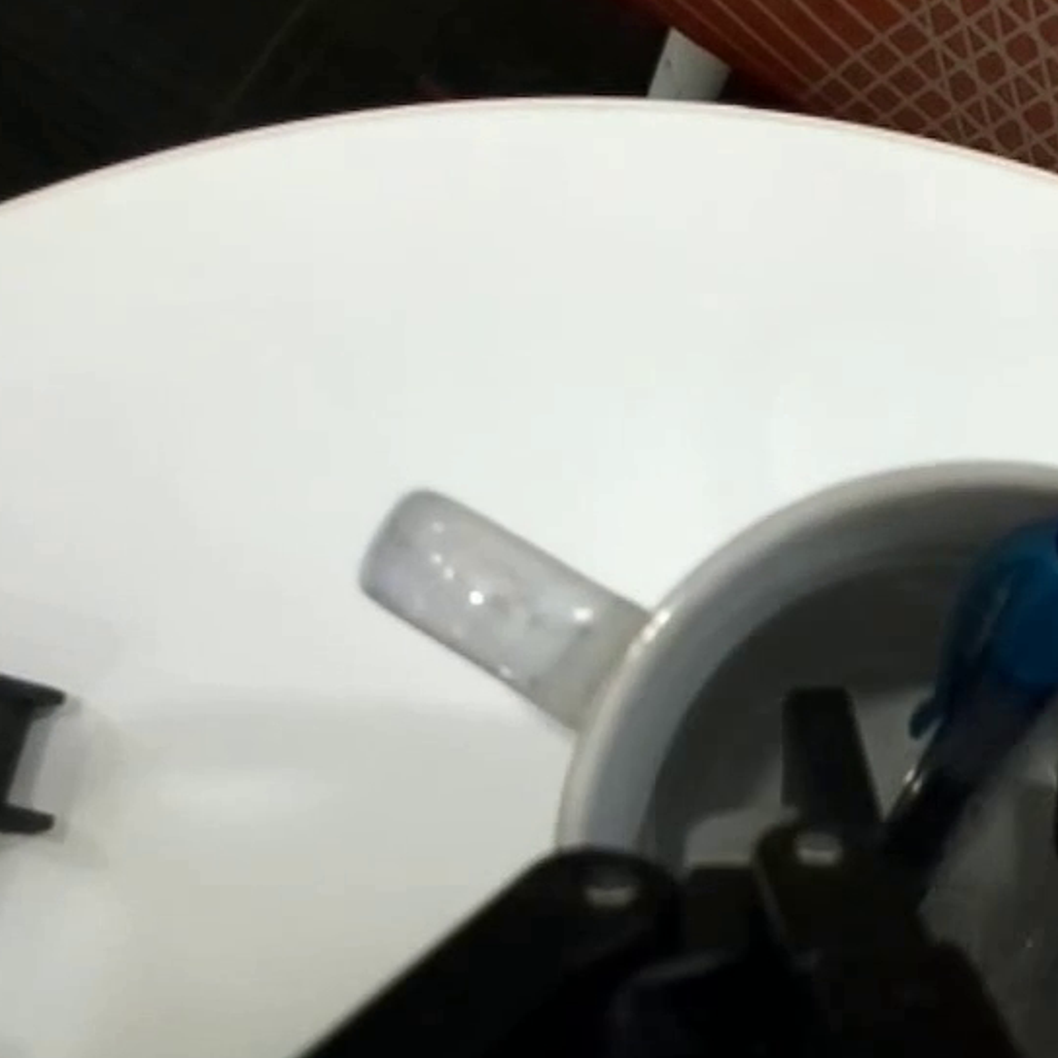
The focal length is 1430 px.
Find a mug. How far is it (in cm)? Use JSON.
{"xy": [811, 607], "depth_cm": 15.8}
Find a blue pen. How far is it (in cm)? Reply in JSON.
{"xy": [1037, 607], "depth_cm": 14.3}
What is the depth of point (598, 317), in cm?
27.1
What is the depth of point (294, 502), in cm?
26.9
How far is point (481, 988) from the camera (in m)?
0.11
